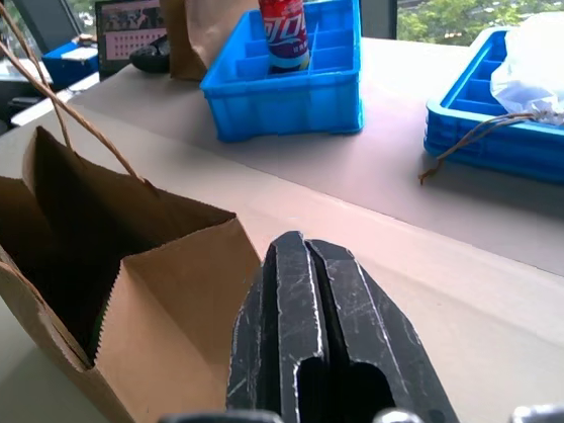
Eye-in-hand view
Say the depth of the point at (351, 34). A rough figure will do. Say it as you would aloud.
Five hundred forty-two millimetres

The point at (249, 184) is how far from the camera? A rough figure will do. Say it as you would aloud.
Four hundred thirty-six millimetres

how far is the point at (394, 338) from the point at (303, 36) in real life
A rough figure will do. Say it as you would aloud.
Four hundred ninety-eight millimetres

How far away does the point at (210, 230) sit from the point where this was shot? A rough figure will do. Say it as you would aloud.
Two hundred ten millimetres

